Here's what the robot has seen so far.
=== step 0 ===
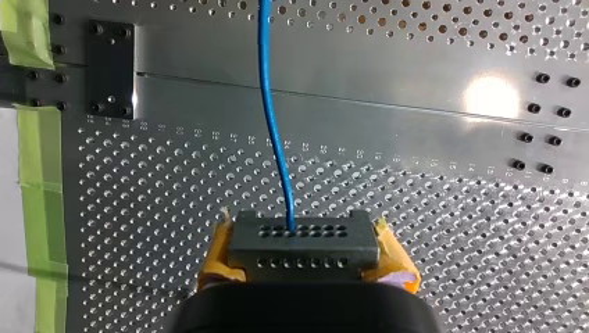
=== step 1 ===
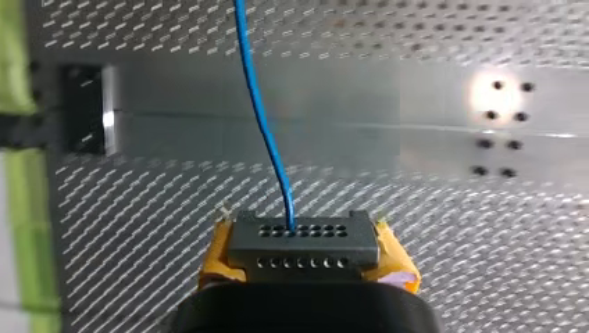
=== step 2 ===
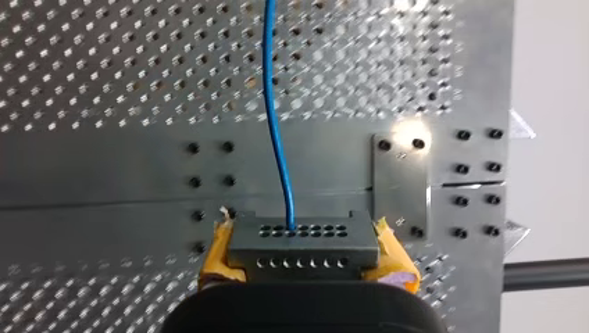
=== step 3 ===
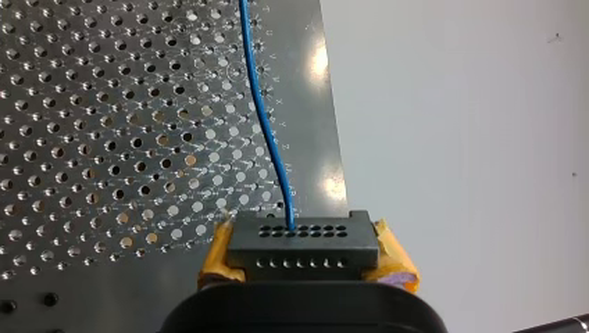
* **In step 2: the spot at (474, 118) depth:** 376 millimetres.
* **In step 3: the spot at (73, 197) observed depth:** 335 millimetres.
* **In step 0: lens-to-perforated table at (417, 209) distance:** 469 millimetres.
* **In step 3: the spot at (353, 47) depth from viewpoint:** 387 millimetres.
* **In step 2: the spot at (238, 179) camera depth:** 374 millimetres.
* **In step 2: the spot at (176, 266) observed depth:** 383 millimetres.
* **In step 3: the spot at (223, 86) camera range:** 358 millimetres.
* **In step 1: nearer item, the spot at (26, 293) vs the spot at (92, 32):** The spot at (92, 32).
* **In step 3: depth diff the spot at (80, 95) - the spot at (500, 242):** -106 millimetres.
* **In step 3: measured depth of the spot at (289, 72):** 367 millimetres.
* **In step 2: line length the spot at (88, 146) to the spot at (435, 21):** 319 millimetres.
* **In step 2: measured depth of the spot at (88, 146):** 365 millimetres.
